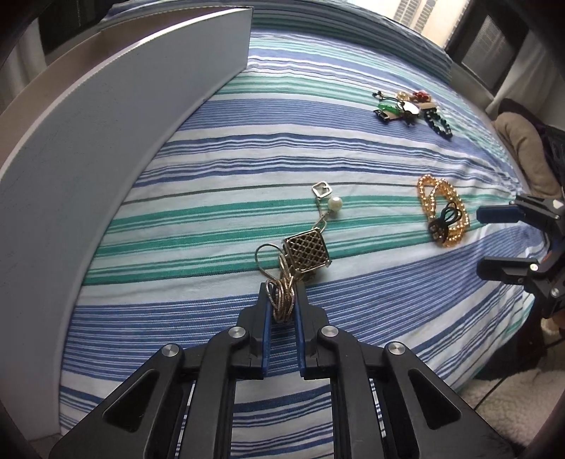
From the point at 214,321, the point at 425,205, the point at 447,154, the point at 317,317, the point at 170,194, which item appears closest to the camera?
the point at 317,317

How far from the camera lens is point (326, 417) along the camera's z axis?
0.097 metres

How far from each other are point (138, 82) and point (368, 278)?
209 millimetres

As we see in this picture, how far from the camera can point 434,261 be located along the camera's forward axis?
156 millimetres

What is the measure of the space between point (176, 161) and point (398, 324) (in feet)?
0.688

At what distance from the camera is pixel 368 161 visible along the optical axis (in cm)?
18.9

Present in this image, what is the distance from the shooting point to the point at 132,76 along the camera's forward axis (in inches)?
3.38

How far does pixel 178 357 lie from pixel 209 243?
82mm

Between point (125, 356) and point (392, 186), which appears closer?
point (125, 356)

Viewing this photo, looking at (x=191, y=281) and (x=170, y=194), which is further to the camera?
(x=170, y=194)

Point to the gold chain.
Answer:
[280, 300]

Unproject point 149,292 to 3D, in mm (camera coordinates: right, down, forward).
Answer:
(-82, 37, 114)

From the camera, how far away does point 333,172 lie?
0.175m

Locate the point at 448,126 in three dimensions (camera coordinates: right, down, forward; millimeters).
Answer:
(308, -197, 273)

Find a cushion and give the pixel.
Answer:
(522,148)

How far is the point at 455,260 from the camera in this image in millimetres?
161

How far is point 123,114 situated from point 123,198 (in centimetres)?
6.4

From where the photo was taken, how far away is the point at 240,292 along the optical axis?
0.410ft

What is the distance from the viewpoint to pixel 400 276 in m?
0.145
